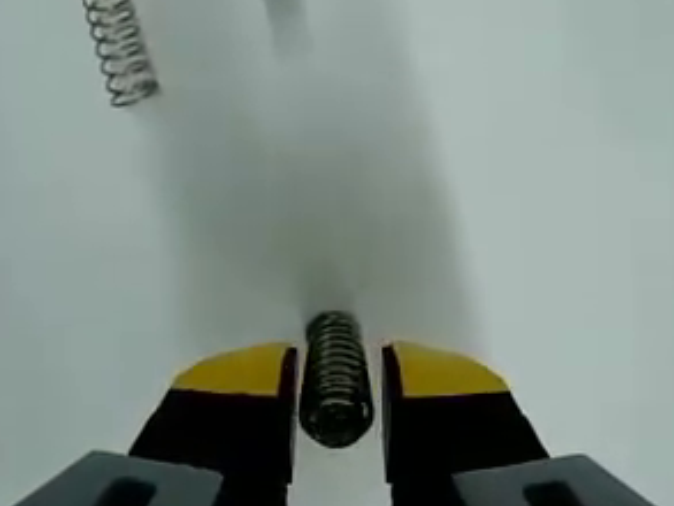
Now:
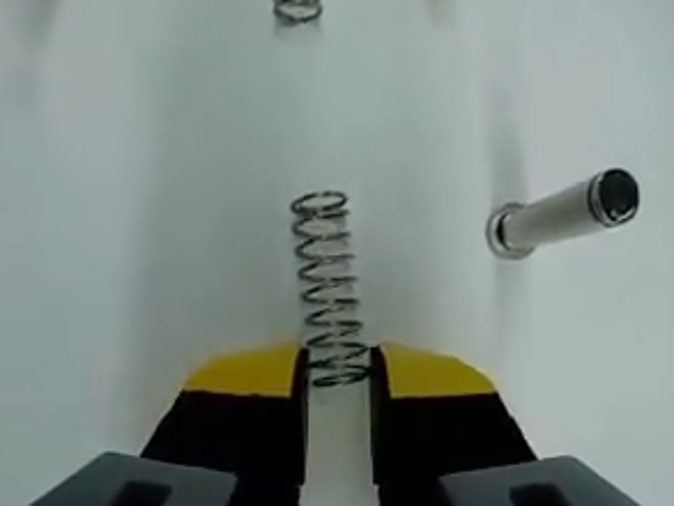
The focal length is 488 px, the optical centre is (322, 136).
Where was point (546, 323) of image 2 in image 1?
[327, 14]
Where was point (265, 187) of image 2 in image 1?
out of view
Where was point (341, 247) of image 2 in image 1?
out of view
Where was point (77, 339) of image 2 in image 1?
out of view
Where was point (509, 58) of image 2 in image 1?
out of view
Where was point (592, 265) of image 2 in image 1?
out of view
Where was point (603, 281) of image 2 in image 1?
out of view
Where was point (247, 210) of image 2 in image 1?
out of view
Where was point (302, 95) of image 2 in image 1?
out of view
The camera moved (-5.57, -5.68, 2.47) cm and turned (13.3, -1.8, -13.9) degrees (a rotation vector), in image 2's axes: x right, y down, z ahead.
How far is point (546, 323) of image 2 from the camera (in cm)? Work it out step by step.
Match in image 1: (327, 14)
Lens distortion: too large to triangulate
Depth by eye ≈ 12.7 cm
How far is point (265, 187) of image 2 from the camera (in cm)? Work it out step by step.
Match in image 1: out of view, so can't triangulate
Depth by eye ≈ 14.0 cm
